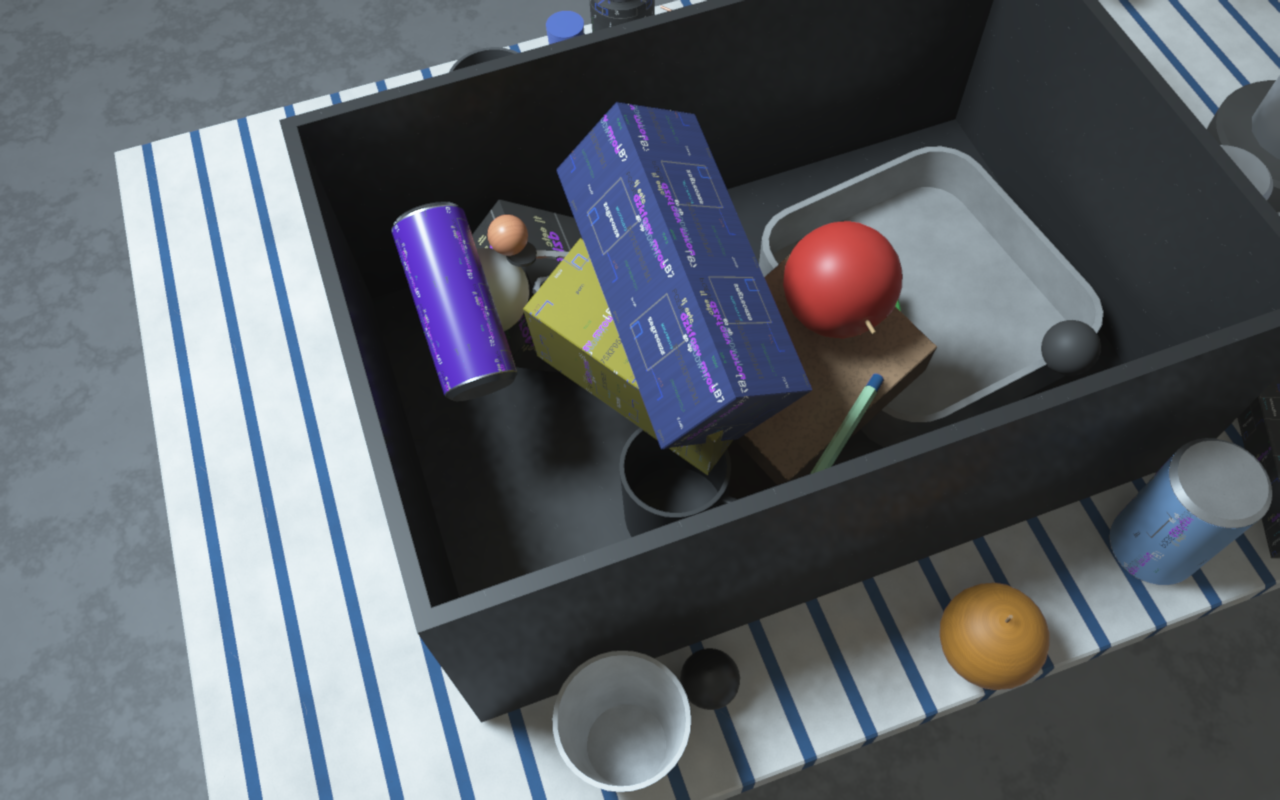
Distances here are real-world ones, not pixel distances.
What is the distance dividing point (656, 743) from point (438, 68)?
2.311 feet

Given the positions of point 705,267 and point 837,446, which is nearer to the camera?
point 705,267

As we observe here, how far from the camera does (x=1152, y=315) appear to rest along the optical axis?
0.84 metres

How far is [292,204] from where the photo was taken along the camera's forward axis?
101.2 cm

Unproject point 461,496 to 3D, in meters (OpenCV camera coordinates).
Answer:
(-0.143, 0.077, 0.857)

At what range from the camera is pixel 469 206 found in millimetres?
897

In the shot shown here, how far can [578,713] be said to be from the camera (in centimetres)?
73.4

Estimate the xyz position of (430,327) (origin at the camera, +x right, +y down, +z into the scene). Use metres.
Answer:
(-0.145, -0.050, 0.744)

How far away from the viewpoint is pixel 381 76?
1931mm

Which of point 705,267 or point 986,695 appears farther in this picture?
point 986,695

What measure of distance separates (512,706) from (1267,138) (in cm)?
81.6

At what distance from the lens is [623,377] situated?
0.68 metres

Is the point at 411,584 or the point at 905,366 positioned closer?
the point at 411,584

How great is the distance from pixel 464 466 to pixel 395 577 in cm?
10.4

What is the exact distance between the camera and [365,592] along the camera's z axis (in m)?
0.82

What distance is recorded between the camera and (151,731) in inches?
54.23
